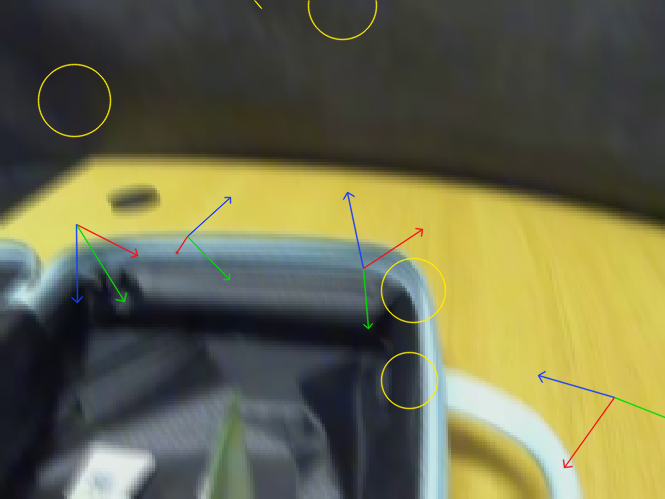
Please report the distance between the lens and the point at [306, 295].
Roughly 0.339 metres.

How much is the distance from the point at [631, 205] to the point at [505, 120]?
About 0.195 metres apart.

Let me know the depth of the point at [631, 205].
0.607 metres.

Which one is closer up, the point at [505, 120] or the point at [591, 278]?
That would be the point at [591, 278].

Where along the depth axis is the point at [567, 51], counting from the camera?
The camera is 0.529 metres from the point at [567, 51].

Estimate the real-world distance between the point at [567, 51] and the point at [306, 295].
Straight line: 0.451 metres.

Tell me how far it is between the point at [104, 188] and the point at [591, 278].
That's roughly 0.529 metres.

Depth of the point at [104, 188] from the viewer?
Around 0.600 metres.

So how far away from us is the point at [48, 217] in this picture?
About 0.551 metres.

